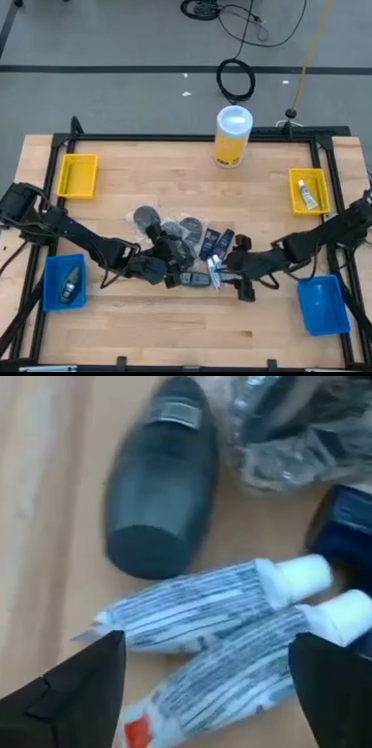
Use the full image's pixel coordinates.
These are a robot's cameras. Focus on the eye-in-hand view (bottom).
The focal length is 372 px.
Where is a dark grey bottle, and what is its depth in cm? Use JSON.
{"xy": [160, 478], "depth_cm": 13.4}
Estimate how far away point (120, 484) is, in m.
0.13
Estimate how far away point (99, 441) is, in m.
0.20
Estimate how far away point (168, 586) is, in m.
0.14
